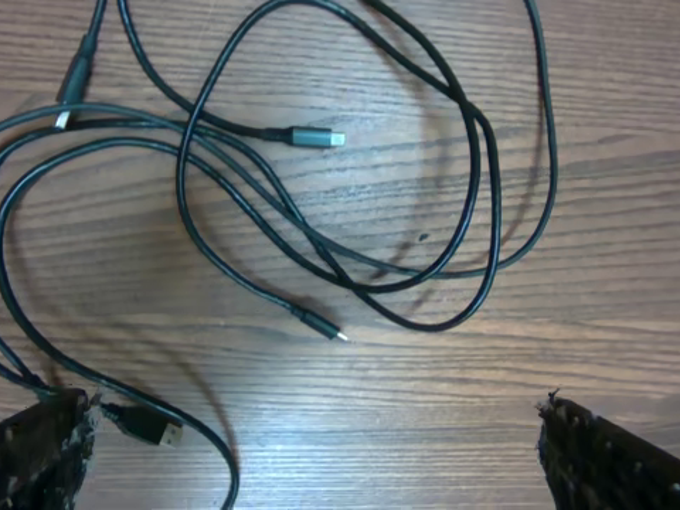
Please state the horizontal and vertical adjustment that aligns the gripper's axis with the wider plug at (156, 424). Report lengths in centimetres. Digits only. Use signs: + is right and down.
-9.7, 13.4

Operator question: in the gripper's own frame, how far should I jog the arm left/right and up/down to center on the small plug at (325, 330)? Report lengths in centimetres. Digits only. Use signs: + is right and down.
0.2, 8.6

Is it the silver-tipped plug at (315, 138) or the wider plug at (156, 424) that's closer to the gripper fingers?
silver-tipped plug

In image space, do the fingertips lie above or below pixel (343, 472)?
above

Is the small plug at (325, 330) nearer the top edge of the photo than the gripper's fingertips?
yes

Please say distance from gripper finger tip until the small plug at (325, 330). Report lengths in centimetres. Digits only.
17.5

